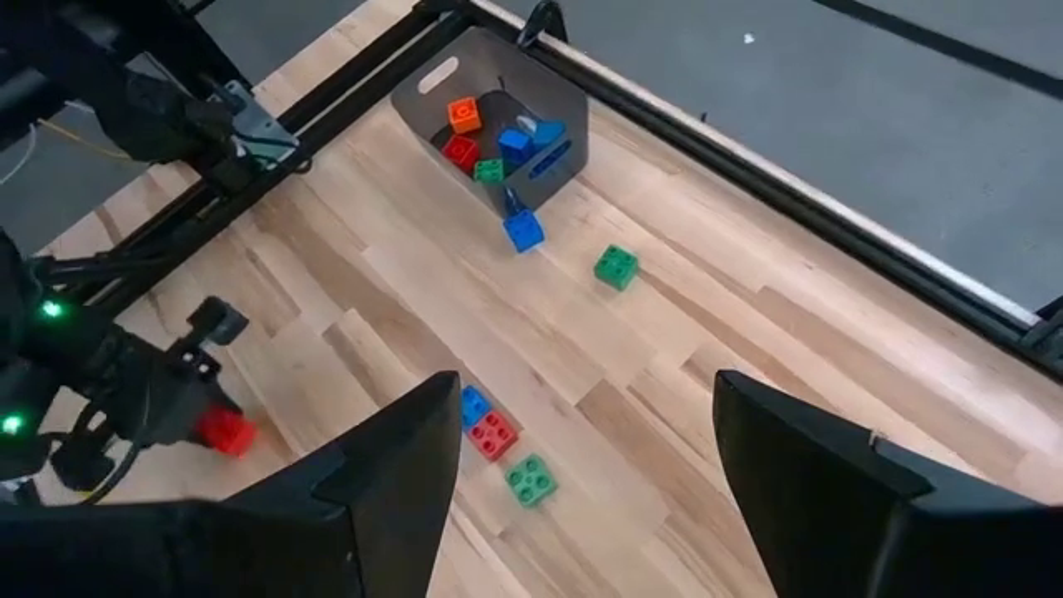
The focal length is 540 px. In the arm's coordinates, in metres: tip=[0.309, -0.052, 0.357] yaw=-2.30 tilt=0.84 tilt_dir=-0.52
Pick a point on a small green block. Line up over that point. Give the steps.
Small green block: pixel (529, 479)
Where the gripper would land: (656, 522)
Error right in the image ≈ -0.100 m
Error up in the image ≈ 0.033 m
Image right, in the arm's axes = (cos(yaw), sin(yaw)) = (cos(-2.30), sin(-2.30)) = (-0.666, -0.746)
Image up, in the arm's axes = (-sin(yaw), cos(yaw)) = (0.746, -0.666)
Move = error right × image right + error up × image up = -0.100 × (-0.666, -0.746) + 0.033 × (0.746, -0.666) = (0.091, 0.053) m
Goal = tip + move = (0.309, -0.052) + (0.091, 0.053) = (0.400, 0.001) m
Distance to move = √(0.091² + 0.053²) = 0.105 m
Already lined up (within 0.02 m)? 0.105 ≥ 0.02, so no
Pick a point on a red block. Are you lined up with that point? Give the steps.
Red block: pixel (492, 434)
Where the gripper would land: (656, 522)
Error right in the image ≈ -0.134 m
Error up in the image ≈ 0.072 m
Image right, in the arm's axes = (cos(yaw), sin(yaw)) = (cos(-2.30), sin(-2.30)) = (-0.666, -0.746)
Image up, in the arm's axes = (-sin(yaw), cos(yaw)) = (0.746, -0.666)
Move = error right × image right + error up × image up = -0.134 × (-0.666, -0.746) + 0.072 × (0.746, -0.666) = (0.143, 0.052) m
Goal = tip + move = (0.309, -0.052) + (0.143, 0.052) = (0.452, 0.000) m
Distance to move = √(0.143² + 0.052²) = 0.152 m
Lined up (within 0.02 m)? 0.152 ≥ 0.02, so no
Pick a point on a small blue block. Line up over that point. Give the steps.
Small blue block: pixel (525, 233)
Where the gripper would land: (656, 522)
Error right in the image ≈ -0.106 m
Error up in the image ≈ 0.272 m
Image right, in the arm's axes = (cos(yaw), sin(yaw)) = (cos(-2.30), sin(-2.30)) = (-0.666, -0.746)
Image up, in the arm's axes = (-sin(yaw), cos(yaw)) = (0.746, -0.666)
Move = error right × image right + error up × image up = -0.106 × (-0.666, -0.746) + 0.272 × (0.746, -0.666) = (0.274, -0.102) m
Goal = tip + move = (0.309, -0.052) + (0.274, -0.102) = (0.583, -0.154) m
Distance to move = √(0.274² + (-0.102)²) = 0.292 m
Already lined up (within 0.02 m)? 0.292 ≥ 0.02, so no
